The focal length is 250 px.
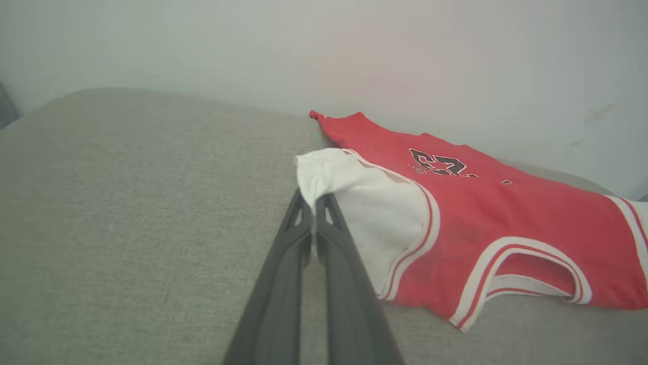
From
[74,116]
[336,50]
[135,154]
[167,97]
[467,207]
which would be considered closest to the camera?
[467,207]

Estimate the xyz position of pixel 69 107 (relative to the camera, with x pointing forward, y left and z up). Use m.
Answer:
(0.309, 0.334, 0.088)

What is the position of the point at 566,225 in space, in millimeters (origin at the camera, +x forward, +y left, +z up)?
(249, -256, -54)

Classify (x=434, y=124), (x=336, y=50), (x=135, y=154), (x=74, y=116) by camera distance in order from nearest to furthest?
(x=135, y=154)
(x=74, y=116)
(x=336, y=50)
(x=434, y=124)

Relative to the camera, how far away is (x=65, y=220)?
190 mm

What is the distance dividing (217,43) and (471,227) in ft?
1.744

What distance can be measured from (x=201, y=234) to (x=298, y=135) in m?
0.199

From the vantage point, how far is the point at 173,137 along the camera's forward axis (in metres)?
0.295

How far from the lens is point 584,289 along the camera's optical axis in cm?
22.4

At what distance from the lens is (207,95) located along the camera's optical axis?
0.548 meters

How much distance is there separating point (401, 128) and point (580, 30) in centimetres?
40.8

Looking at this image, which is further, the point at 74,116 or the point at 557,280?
the point at 74,116

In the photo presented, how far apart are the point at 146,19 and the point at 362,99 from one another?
0.457 m

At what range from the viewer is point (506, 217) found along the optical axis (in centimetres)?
23.3

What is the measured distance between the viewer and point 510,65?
52.2 cm

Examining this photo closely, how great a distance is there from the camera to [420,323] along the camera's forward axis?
0.194 metres

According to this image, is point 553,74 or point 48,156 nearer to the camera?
point 48,156

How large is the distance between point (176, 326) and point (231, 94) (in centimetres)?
49.2

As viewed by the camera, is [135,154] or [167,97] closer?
[135,154]

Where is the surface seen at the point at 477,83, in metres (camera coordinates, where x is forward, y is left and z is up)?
(0.546, -0.347, 0.204)

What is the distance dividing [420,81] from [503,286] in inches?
17.40

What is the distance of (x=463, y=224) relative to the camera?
0.209 meters

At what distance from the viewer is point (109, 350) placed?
5.47 inches
